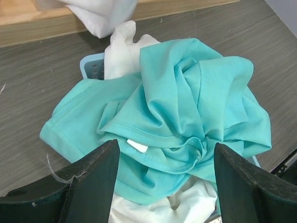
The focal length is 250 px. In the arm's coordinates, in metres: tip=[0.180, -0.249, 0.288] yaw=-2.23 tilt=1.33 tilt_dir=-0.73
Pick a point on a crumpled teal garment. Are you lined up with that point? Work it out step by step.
Crumpled teal garment: at (182, 105)
Spot straight below the gripper: (128, 190)
Gap right in the image ≈ 0.046 m
Gap up in the image ≈ 0.085 m
Image right, in the arm's axes = (cos(yaw), sin(yaw)) = (cos(-2.23), sin(-2.23)) = (-0.612, -0.790)
Image up, in the arm's axes = (-sin(yaw), cos(yaw)) = (0.790, -0.612)
Move = gap right * image right + gap up * image up = 0.046 * (-0.612, -0.790) + 0.085 * (0.790, -0.612) = (0.039, -0.088) m
Target = tip + move = (0.180, -0.249) + (0.039, -0.088) = (0.219, -0.337) m
Length of the move = sqrt(0.039^2 + (-0.088)^2) = 0.096 m
Lined up (within 0.02 m)? 0.096 >= 0.02, so no
